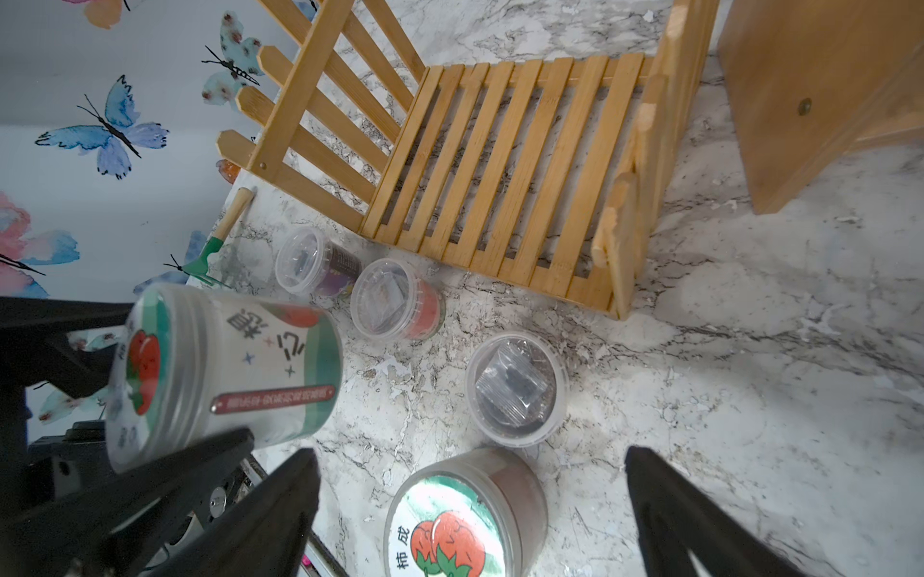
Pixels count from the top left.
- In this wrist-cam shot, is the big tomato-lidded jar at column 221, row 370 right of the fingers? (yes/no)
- No
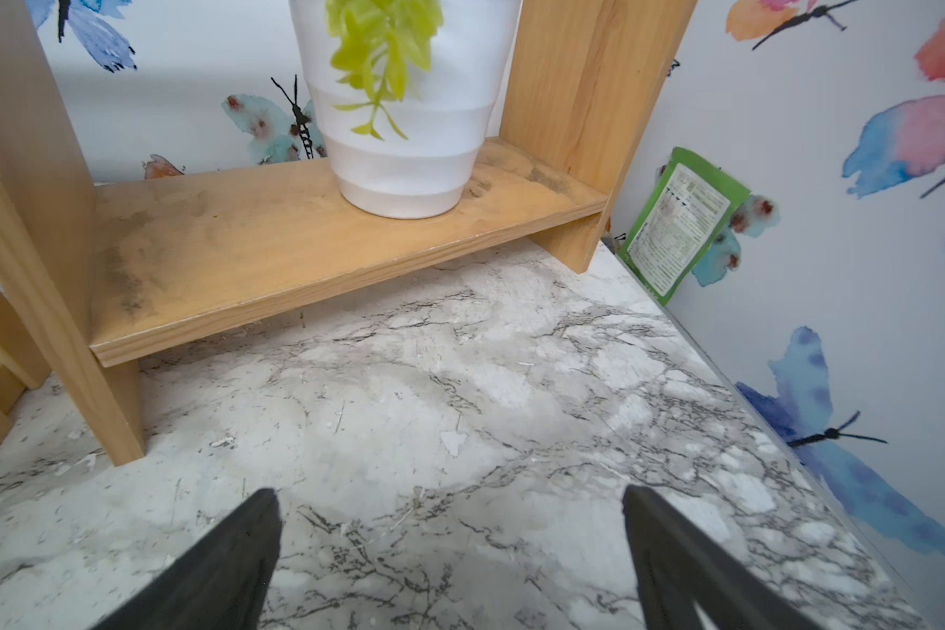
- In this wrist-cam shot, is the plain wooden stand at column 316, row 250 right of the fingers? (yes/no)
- No
